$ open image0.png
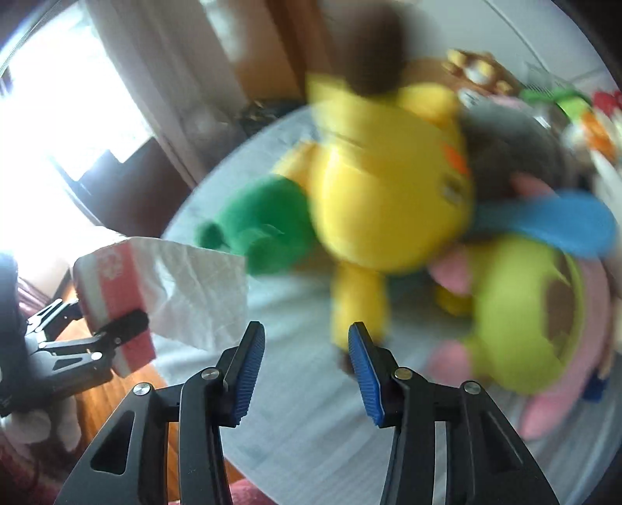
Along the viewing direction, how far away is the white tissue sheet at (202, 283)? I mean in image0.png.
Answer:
16.0 centimetres
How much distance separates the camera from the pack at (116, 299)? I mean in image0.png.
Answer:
13.9 centimetres
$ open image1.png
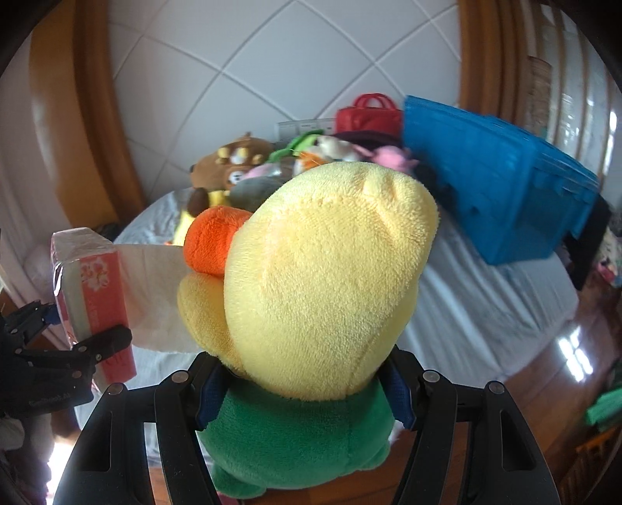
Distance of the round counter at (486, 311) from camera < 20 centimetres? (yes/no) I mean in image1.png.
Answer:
No
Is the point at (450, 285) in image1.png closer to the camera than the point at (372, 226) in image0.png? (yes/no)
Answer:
No
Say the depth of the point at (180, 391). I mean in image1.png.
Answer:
6.5 centimetres
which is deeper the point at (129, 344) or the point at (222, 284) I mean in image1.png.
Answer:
The point at (129, 344)
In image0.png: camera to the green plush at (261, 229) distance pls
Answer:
20.8 centimetres
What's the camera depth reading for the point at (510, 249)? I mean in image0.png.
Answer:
12.1 centimetres
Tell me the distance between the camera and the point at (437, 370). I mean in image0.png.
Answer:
15.3 centimetres
